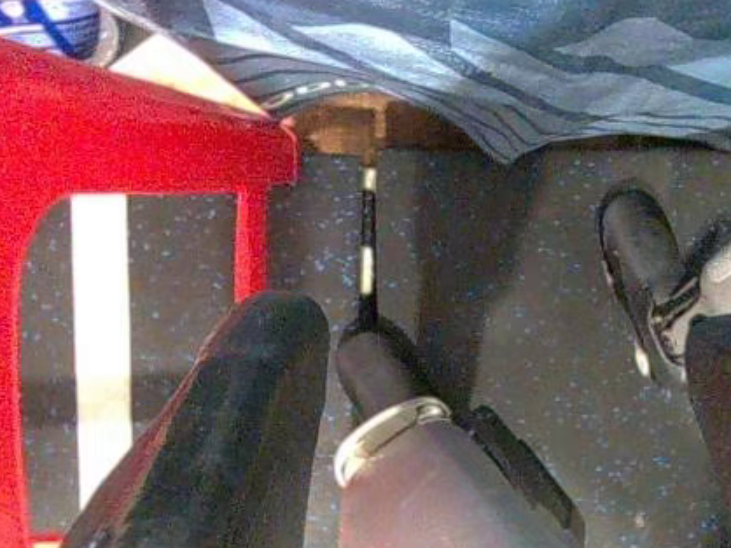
The camera is separated from the surface at [354, 242] by 673mm.
The range from the camera to the surface at [329, 242] is 675mm.
The direct distance between the surface at [354, 242] and the surface at [376, 69] works out to 296mm.
The camera is separated from the surface at [509, 282] by 668mm.
The surface at [709, 536] and the surface at [261, 81] differ in depth, and the closer of them is the surface at [261, 81].
